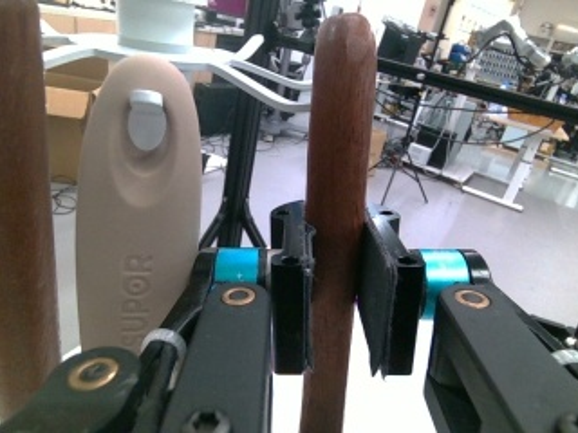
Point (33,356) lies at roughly 109 millimetres from the camera.
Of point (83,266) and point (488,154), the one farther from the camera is point (488,154).
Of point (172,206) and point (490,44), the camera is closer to point (172,206).
